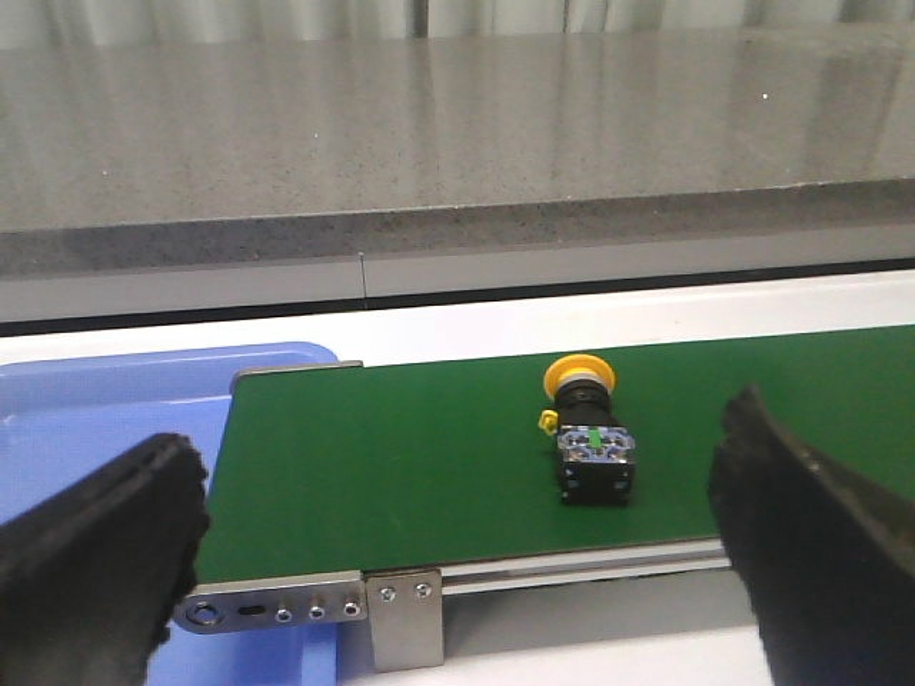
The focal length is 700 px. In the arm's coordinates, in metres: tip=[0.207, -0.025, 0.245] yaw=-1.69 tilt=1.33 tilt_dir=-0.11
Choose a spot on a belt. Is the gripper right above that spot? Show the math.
Belt: at (402, 458)
Spot straight below the gripper: below the image
Gap right in the image ≈ -0.025 m
Gap up in the image ≈ 0.185 m
Image right, in the arm's axes = (cos(yaw), sin(yaw)) = (cos(-1.69), sin(-1.69)) = (-0.119, -0.993)
Image up, in the arm's axes = (-sin(yaw), cos(yaw)) = (0.993, -0.119)
Move = gap right × image right + gap up × image up = -0.025 × (-0.119, -0.993) + 0.185 × (0.993, -0.119) = (0.187, 0.003) m
Target = tip + move = (0.207, -0.025) + (0.187, 0.003) = (0.394, -0.022) m
Length of the move = √(0.187² + 0.003²) = 0.187 m
Lined up (within 0.02 m)? 0.187 ≥ 0.02, so no
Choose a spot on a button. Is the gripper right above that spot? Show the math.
Button: at (586, 436)
Spot straight below the gripper: below the image
Gap right in the image ≈ 0.064 m
Gap up in the image ≈ 0.169 m
Image right, in the arm's axes = (cos(yaw), sin(yaw)) = (cos(-1.69), sin(-1.69)) = (-0.119, -0.993)
Image up, in the arm's axes = (-sin(yaw), cos(yaw)) = (0.993, -0.119)
Move = gap right × image right + gap up × image up = 0.064 × (-0.119, -0.993) + 0.169 × (0.993, -0.119) = (0.160, -0.084) m
Target = tip + move = (0.207, -0.025) + (0.160, -0.084) = (0.367, -0.109) m
Length of the move = √(0.160² + (-0.084)²) = 0.181 m
Lined up (within 0.02 m)? 0.181 ≥ 0.02, so no
